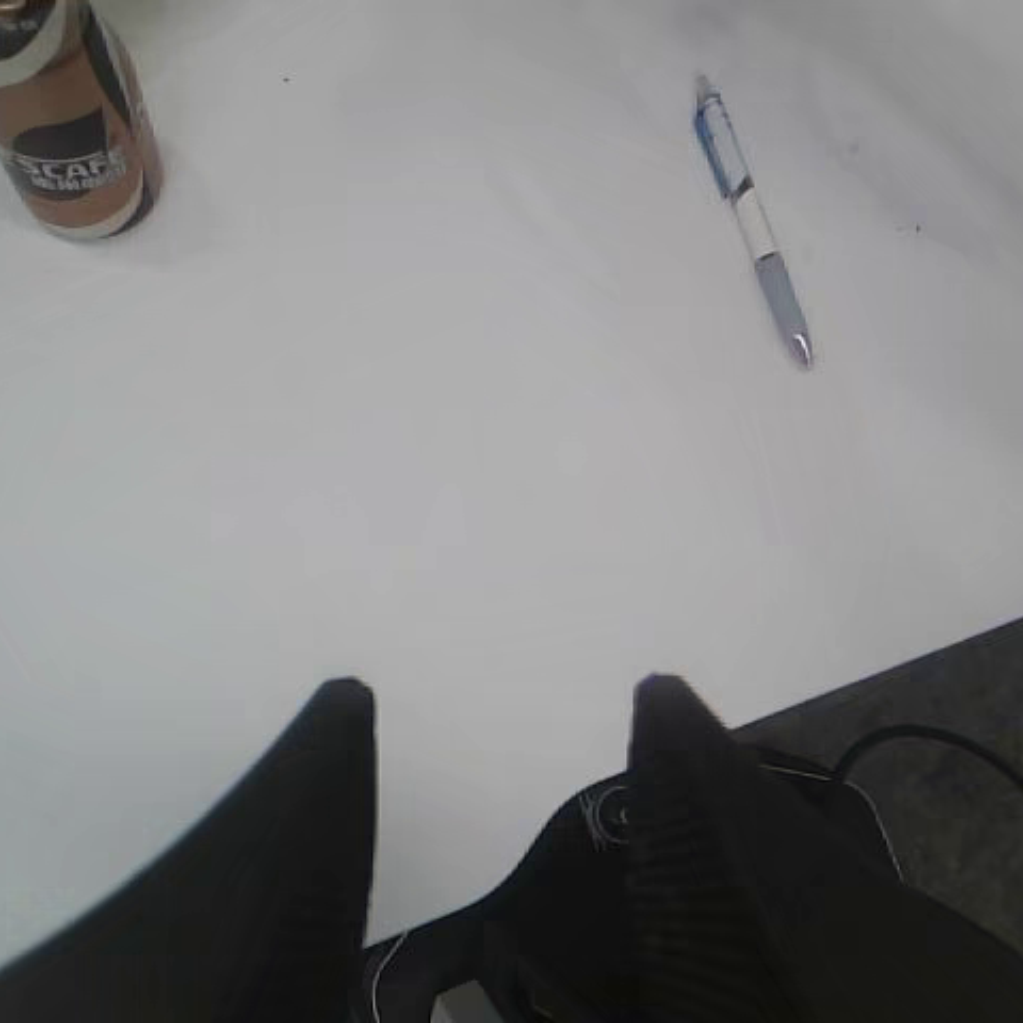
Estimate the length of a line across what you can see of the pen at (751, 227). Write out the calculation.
Actual size ~ 14.6 cm
Endpoints: (696, 83), (806, 368)
Size in the image = sqrt((806 - 696)**2 + (368 - 83)**2) = 305 px
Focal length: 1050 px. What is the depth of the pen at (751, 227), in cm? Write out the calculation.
Distance = focal length * actual size / size in the image = 1050 * 14.6 / 305 = 50.3 cm
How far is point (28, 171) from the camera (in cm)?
37.9
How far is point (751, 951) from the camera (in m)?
0.07
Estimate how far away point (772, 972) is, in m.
0.07
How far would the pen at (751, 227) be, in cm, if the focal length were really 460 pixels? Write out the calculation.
Distance = focal length * actual size / size in the image = 460 * 14.6 / 305 = 22.0 cm
